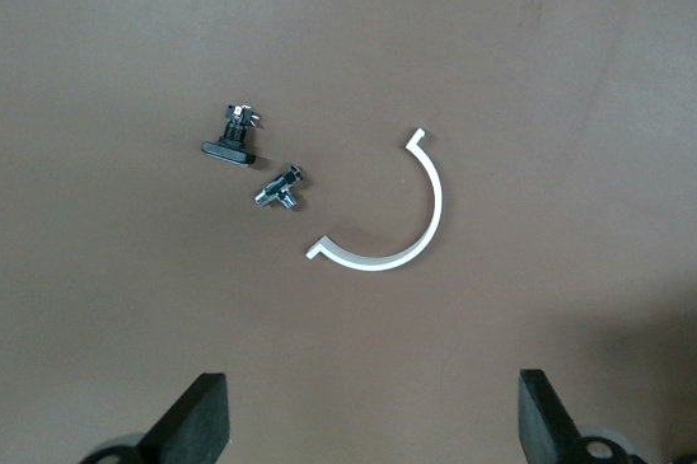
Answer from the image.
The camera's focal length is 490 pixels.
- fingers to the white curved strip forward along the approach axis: 15.5 in
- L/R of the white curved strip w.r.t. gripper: left
